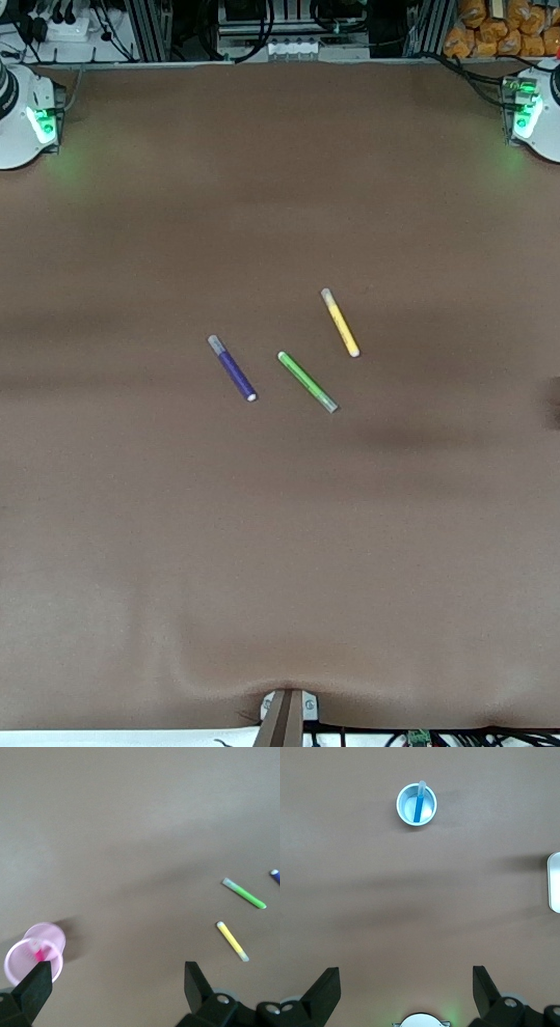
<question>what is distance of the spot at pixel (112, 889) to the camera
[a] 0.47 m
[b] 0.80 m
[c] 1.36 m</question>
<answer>[a] 0.47 m</answer>
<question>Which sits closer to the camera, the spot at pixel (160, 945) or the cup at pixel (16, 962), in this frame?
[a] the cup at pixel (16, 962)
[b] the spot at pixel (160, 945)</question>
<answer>[a] the cup at pixel (16, 962)</answer>
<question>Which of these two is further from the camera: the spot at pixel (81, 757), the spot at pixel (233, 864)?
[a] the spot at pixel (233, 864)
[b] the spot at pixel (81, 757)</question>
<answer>[a] the spot at pixel (233, 864)</answer>
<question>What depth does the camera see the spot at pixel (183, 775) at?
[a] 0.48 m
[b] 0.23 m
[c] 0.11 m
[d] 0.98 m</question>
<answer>[a] 0.48 m</answer>
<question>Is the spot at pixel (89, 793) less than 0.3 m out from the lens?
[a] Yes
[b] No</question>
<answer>[b] No</answer>
